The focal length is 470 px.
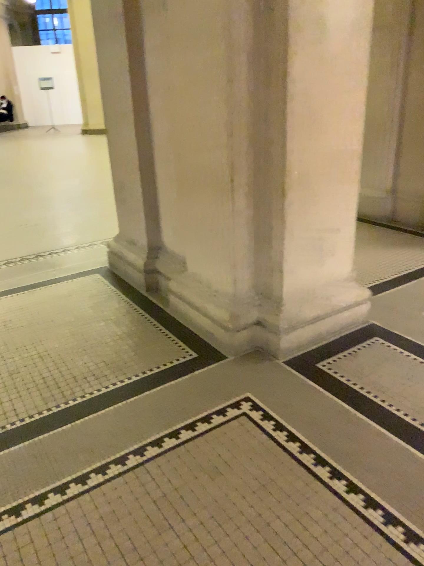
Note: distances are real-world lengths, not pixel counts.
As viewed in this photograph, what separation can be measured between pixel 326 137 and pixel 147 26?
1216mm

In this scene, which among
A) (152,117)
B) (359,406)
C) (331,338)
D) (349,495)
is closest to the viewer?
(349,495)

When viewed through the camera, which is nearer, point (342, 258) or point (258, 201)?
point (258, 201)

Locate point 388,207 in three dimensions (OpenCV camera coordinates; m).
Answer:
(1.77, -0.69, 4.67)

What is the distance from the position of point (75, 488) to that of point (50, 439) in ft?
1.05

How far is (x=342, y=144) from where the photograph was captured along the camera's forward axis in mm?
2434

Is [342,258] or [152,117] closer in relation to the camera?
[342,258]

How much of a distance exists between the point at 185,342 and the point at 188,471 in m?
0.98

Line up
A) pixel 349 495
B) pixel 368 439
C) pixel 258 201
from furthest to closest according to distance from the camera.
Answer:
1. pixel 258 201
2. pixel 368 439
3. pixel 349 495

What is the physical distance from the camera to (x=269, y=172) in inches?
92.6

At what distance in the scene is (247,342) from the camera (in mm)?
2541

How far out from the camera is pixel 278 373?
2369 millimetres

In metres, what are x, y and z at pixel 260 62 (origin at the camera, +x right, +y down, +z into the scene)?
(0.23, -0.98, 2.13)

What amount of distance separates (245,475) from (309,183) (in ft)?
4.65

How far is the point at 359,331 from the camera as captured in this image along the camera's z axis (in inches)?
107

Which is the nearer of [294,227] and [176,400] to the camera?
[176,400]

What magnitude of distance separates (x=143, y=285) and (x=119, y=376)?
1.04 m

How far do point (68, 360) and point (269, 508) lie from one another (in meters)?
1.40

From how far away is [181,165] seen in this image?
2695mm

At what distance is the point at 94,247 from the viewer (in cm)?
439

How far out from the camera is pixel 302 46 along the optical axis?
2105 mm

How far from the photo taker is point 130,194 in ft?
10.8

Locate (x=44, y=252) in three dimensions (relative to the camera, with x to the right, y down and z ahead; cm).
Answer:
(-152, -22, 425)
